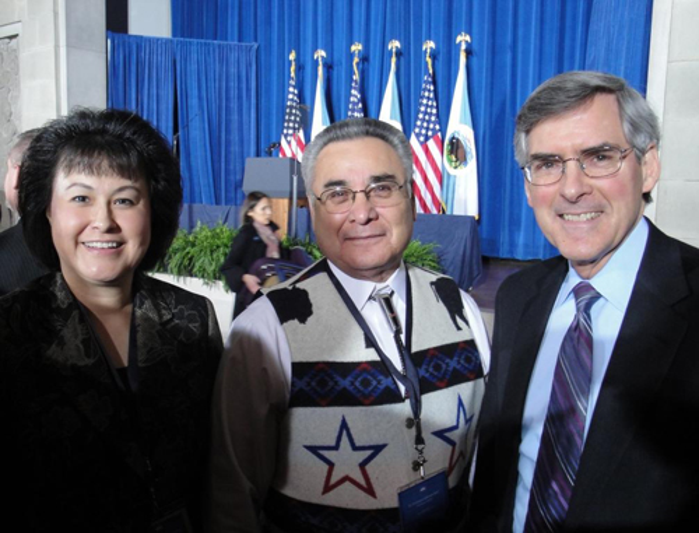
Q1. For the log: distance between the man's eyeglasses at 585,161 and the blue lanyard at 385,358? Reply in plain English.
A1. 0.40 m or so.

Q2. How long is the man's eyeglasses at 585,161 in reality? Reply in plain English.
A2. Looks like 0.14 m.

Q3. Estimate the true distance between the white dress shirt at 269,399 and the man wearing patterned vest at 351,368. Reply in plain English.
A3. About 0.13 m.

